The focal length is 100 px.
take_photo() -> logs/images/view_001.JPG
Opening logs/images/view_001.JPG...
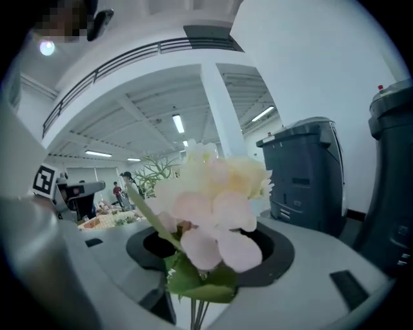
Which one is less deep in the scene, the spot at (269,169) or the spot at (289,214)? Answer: spot at (289,214)
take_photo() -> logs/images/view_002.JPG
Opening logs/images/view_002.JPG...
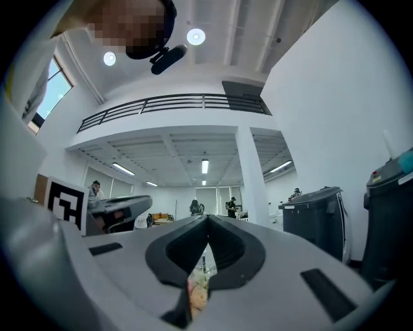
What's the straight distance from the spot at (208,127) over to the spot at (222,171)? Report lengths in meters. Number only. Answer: 3.26
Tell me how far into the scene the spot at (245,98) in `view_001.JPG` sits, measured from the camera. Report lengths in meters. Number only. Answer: 2.58
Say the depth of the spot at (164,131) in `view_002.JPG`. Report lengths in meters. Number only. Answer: 1.65
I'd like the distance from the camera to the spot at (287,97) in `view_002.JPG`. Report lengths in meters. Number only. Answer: 1.35
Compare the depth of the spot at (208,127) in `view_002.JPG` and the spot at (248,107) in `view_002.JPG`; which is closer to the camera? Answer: spot at (208,127) in `view_002.JPG`
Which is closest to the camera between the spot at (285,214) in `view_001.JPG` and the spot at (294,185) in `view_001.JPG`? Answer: spot at (294,185) in `view_001.JPG`
